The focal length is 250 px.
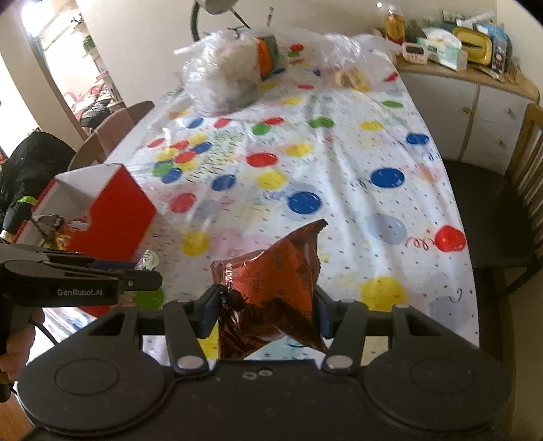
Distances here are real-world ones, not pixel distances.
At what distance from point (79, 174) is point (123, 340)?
0.463m

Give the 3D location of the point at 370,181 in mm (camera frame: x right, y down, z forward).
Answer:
(147, -69, 331)

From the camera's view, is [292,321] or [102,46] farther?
[102,46]

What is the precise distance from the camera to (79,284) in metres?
0.121

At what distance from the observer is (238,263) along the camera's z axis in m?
0.135

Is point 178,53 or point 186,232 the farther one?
point 178,53

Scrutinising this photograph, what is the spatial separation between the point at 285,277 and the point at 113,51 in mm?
1404

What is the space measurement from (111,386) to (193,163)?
459mm

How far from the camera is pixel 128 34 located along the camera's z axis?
2.553 ft

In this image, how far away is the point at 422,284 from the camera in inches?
9.01

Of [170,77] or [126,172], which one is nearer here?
[126,172]

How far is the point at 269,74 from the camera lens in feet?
2.109

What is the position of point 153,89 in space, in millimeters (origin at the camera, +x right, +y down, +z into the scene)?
(-565, -706, 1034)

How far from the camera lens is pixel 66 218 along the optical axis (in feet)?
1.473

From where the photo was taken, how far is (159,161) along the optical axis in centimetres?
49.7

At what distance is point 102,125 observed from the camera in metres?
0.743

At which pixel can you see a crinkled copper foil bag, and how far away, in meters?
(272,292), 0.120 meters

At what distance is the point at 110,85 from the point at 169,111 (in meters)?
2.762
